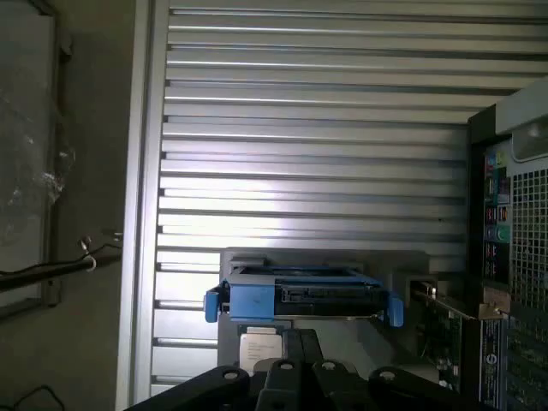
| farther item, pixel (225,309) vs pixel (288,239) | Pixel (288,239). |
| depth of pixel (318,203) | 36 cm. |
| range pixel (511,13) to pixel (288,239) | 34 cm. |
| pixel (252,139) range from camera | 36 cm. |
